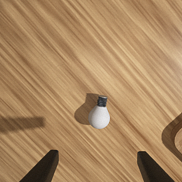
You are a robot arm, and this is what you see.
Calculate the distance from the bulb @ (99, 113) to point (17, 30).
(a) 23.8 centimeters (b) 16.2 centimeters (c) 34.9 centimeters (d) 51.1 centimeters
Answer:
b
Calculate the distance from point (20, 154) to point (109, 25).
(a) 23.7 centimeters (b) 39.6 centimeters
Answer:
a
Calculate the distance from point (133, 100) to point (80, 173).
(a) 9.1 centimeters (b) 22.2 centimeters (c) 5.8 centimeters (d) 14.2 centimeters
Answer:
d
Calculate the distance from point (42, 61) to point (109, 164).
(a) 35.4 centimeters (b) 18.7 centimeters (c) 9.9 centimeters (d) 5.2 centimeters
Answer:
b
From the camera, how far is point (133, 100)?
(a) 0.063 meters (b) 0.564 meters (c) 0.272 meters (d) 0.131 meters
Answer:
c
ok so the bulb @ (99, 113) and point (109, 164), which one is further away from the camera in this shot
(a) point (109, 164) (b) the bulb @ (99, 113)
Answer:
a
